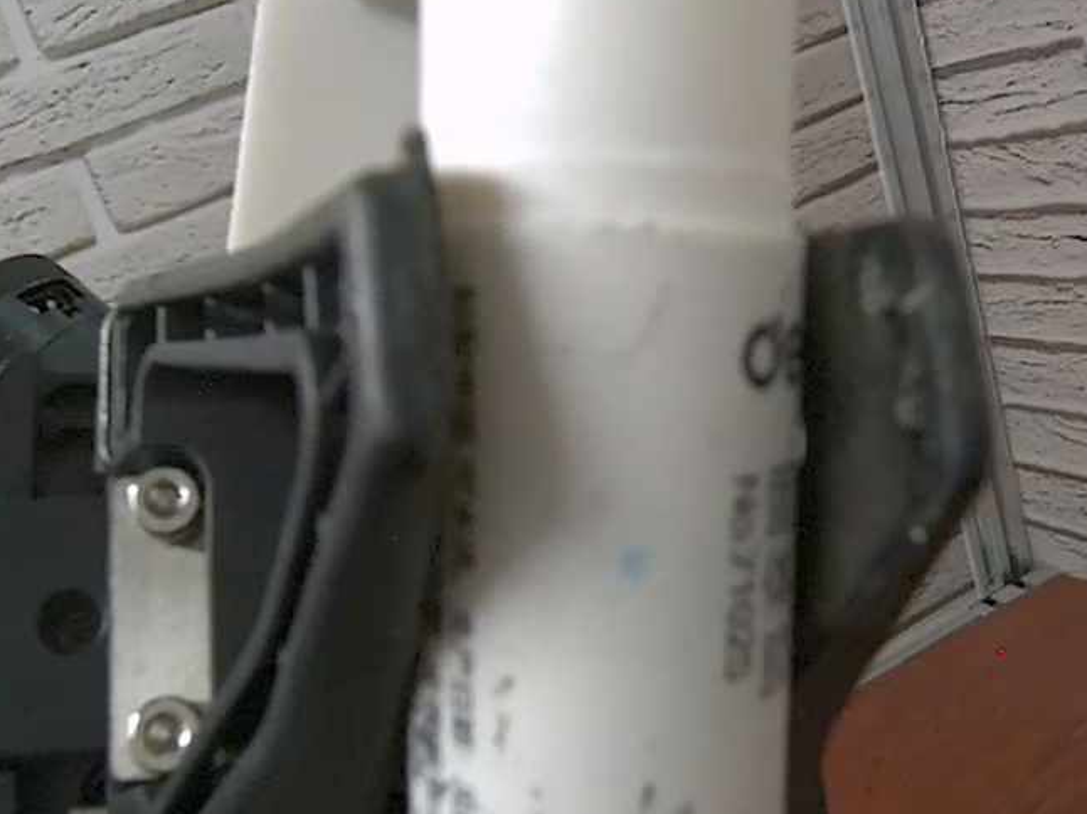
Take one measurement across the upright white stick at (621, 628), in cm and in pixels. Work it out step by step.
Physical size ~ 2.0 cm
Opposite edges: (441, 626), (791, 630)
Size in pixels = sqrt((791 - 441)**2 + (630 - 626)**2) = 350 px
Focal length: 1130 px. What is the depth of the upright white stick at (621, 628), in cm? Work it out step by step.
Distance from the camera = focal length * physical size / size in pixels = 1130 * 2.0 / 350 = 6.5 cm
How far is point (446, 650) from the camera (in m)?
0.066
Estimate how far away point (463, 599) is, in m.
0.065
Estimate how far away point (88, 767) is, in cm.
12.7
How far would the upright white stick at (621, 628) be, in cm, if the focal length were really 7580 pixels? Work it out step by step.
Distance from the camera = focal length * physical size / size in pixels = 7580 * 2.0 / 350 = 43.3 cm
